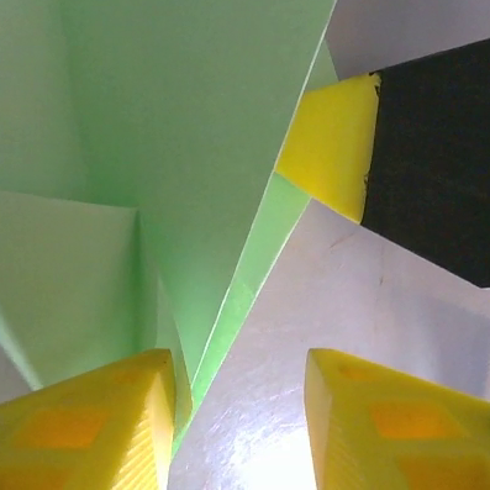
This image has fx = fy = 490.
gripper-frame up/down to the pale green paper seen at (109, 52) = Up by 54mm
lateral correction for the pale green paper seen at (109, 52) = Left
